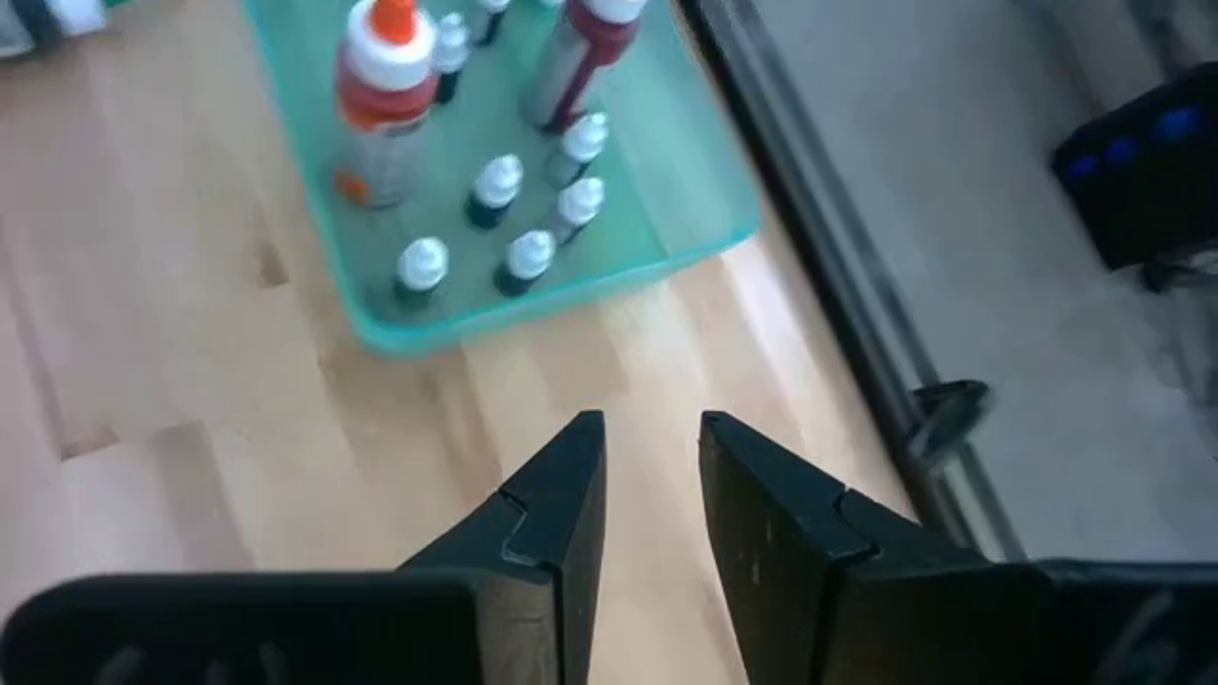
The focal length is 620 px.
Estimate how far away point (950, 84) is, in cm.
210.8
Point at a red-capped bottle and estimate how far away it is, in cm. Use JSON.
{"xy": [387, 69], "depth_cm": 20.4}
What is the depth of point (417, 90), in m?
0.22
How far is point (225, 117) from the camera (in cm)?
26.9
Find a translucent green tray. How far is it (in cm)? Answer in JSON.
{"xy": [678, 212], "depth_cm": 34.1}
